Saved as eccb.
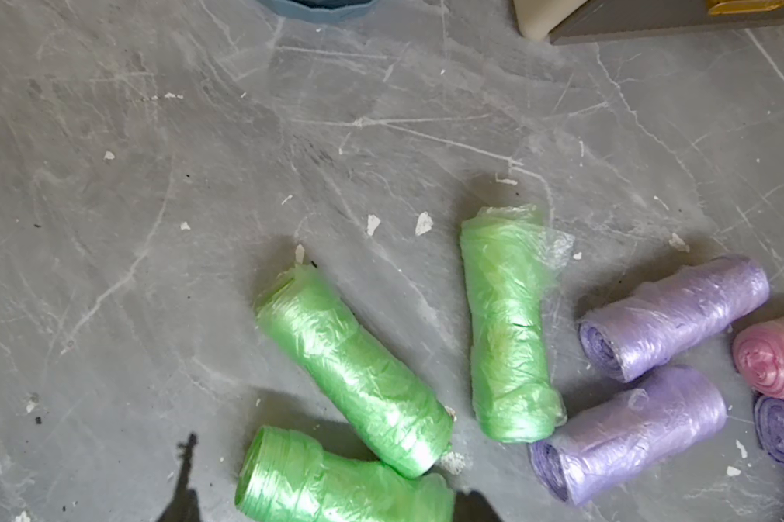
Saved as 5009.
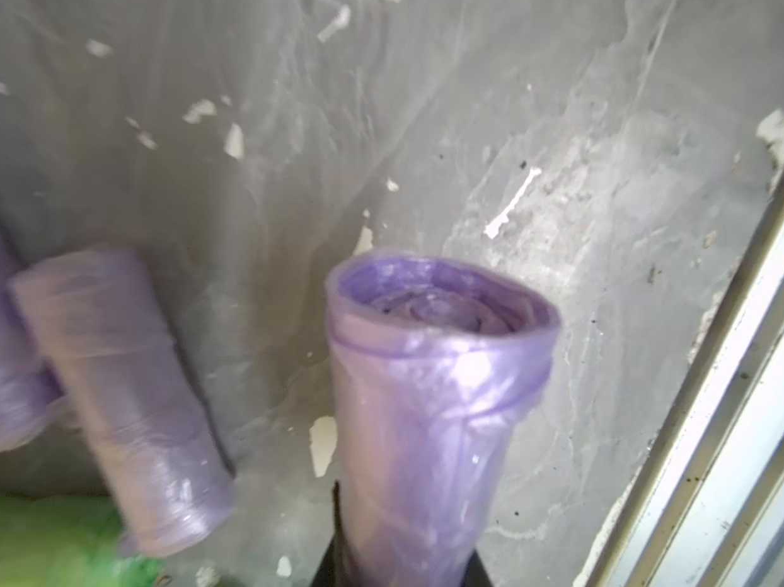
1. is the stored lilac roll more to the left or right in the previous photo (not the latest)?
Right
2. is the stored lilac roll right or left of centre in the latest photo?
Left
